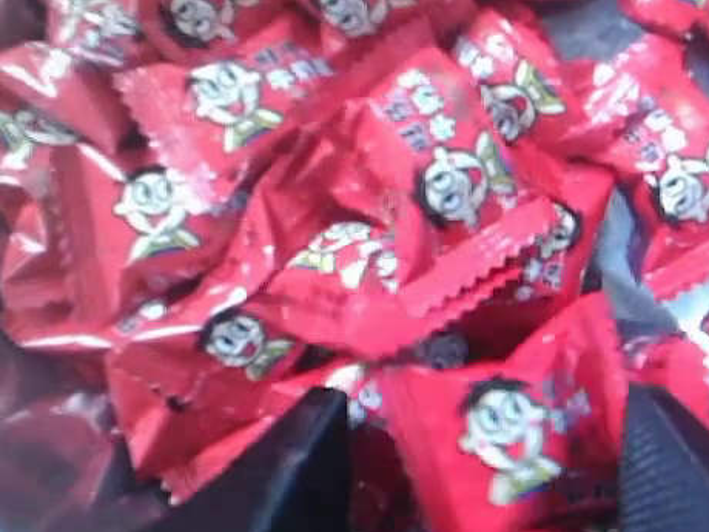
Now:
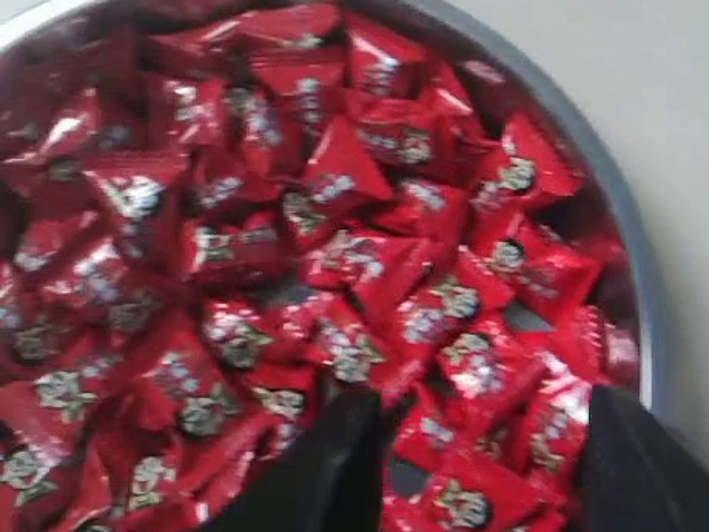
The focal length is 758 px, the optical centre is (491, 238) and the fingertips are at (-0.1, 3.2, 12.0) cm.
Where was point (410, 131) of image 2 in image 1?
out of view
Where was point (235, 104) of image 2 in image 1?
out of view
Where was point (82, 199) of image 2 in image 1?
out of view
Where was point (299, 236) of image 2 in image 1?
out of view
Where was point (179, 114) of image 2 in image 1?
out of view
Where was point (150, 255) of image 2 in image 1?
out of view
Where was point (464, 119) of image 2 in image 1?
out of view
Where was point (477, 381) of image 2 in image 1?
out of view
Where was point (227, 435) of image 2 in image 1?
[488, 227]
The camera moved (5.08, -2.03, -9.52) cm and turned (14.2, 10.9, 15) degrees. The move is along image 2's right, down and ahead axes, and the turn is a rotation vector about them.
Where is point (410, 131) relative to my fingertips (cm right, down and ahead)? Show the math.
In image 1: out of view, so can't triangulate
Depth ≈ 23.3 cm
Right of the camera = (x - centre x) · depth / focal length = (410 - 491) · 23.3 / 758 = -2.5 cm
Down from the camera = (y - centre y) · depth / focal length = (131 - 238) · 23.3 / 758 = -3.3 cm
From the fingertips = (right, down, depth) - fingertips = (-2.5, -3.3, 23.3) - (-0.1, 3.2, 12.0) = (-2.4, -6.5, 11.3) cm
If I closed now, would that point be between the fingertips? no
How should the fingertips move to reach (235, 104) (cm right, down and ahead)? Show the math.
In image 1: out of view, so can't triangulate
Depth ≈ 23.0 cm
Right of the camera = (x - centre x) · depth / focal length = (235 - 491) · 23.0 / 758 = -7.8 cm
Down from the camera = (y - centre y) · depth / focal length = (104 - 238) · 23.0 / 758 = -4.1 cm
From the fingertips = (right, down, depth) - fingertips = (-7.8, -4.1, 23.0) - (-0.1, 3.2, 12.0) = (-7.7, -7.3, 11.0) cm
If I closed now, would that point be between the fingertips? no
